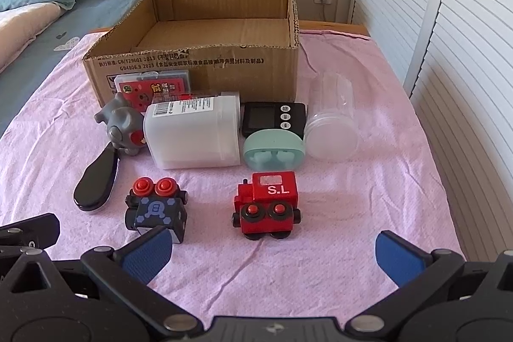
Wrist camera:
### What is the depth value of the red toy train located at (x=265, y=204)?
Around 24.7 cm.

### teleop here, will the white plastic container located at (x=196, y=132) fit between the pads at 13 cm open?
yes

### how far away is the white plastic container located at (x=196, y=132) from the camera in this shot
26.5 cm or so.

